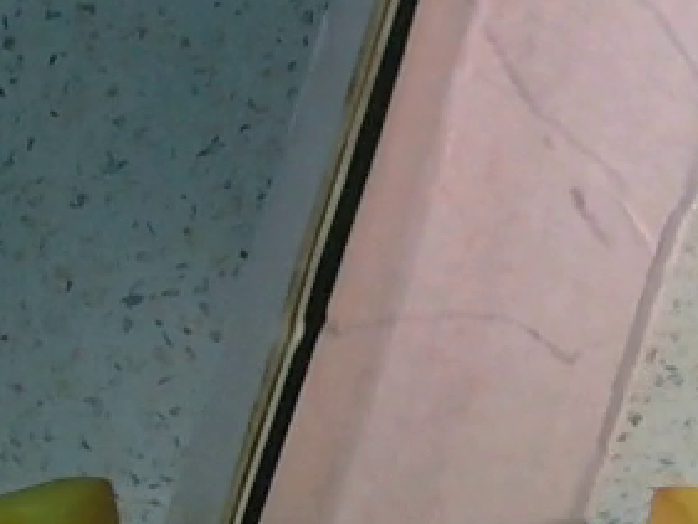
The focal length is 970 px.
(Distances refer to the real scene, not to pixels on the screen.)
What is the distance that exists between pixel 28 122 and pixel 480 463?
0.171m

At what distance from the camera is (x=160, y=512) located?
0.234 metres

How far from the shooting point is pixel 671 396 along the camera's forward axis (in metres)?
0.214

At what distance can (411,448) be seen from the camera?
3.44 inches

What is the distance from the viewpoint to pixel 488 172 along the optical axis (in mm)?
84

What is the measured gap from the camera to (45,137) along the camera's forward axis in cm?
22.7

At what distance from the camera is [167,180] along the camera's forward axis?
0.735 ft

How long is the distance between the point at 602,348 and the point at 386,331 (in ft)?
0.067

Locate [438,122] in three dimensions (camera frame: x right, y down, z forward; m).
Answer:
(0.008, -0.012, 0.083)

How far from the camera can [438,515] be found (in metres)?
0.089

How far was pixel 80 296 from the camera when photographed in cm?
23.1

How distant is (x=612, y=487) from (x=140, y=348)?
11.2cm

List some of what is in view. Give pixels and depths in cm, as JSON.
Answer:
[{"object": "box", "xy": [567, 160], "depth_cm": 8.5}]

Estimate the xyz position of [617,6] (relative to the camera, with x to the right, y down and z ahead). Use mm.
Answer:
(23, -22, 82)

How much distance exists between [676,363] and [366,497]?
14.4 cm
